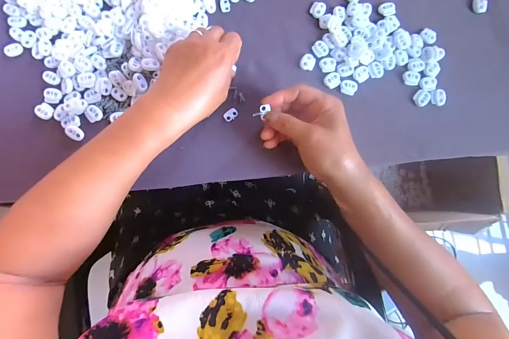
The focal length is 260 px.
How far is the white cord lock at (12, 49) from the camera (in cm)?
34.8
